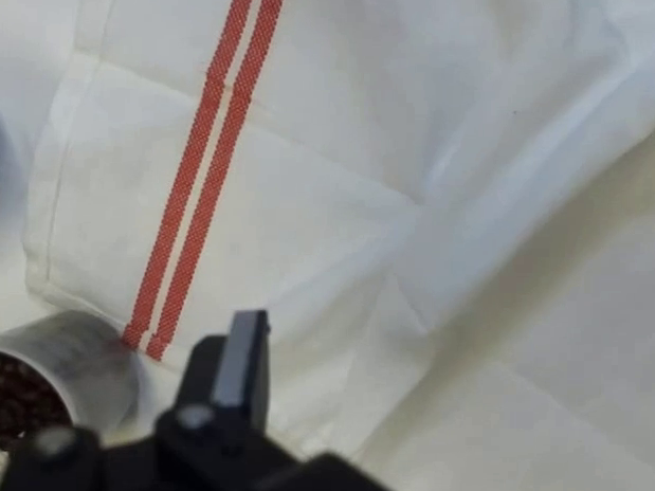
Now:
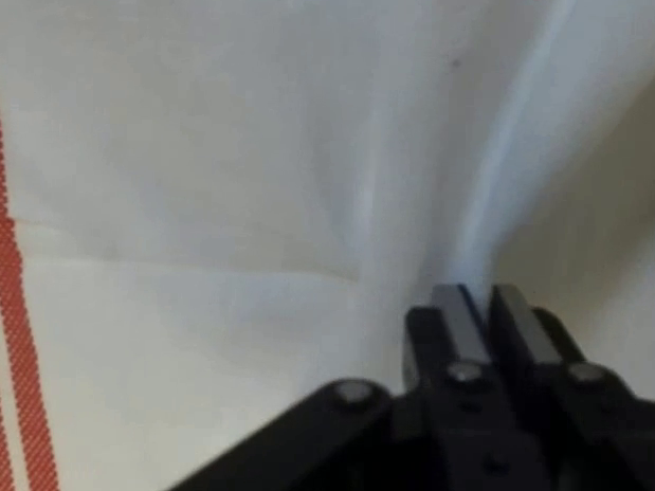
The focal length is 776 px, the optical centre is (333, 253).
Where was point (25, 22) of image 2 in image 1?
[311, 5]
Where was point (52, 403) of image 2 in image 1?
[221, 206]
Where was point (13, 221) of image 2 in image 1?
[250, 100]
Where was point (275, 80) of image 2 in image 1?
[424, 88]
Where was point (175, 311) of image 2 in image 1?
[315, 183]
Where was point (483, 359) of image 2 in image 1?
on the gripper
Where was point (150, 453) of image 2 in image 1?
[263, 255]
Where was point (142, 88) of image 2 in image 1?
[355, 63]
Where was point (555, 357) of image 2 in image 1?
on the gripper
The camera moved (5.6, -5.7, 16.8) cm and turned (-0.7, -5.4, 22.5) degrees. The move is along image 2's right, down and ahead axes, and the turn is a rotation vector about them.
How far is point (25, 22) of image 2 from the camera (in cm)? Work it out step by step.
In image 1: (311, 5)
Lens distortion: small
With the camera's turn undone = (311, 5) rotated by (0.7, 5.4, -22.5) degrees = (287, 9)
Disparity in x = 287 − 25 = 262 px
Pixels from centre = 287 − 333 = -46 px
Depth = (focal length × move right − pixels from centre × move ahead) ÷ disparity = (776 × 5.6 − (-46) × 16.8) ÷ 262 = (4345.6 − (-772.8)) ÷ 262 = 5118.4 ÷ 262 = 19.5 cm
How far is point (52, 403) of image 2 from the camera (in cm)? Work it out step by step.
In image 1: (221, 206)
Lens distortion: small
With the camera's turn undone = (221, 206) rotated by (0.7, 5.4, -22.5) degrees = (282, 229)
Disparity in x = 282 − 52 = 230 px
Pixels from centre = 282 − 333 = -51 px
Depth = (focal length × move right − pixels from centre × move ahead) ÷ disparity = (776 × 5.6 − (-51) × 16.8) ÷ 230 = (4345.6 − (-856.8)) ÷ 230 = 5202.4 ÷ 230 = 22.6 cm
